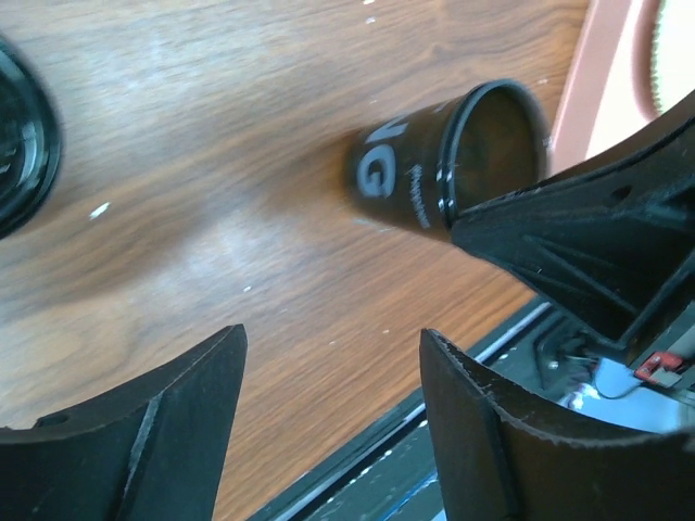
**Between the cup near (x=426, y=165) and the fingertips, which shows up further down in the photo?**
the fingertips

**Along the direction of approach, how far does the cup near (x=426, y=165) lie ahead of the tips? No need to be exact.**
9 cm

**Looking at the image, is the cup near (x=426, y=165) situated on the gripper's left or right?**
right

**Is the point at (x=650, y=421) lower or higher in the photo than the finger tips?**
lower

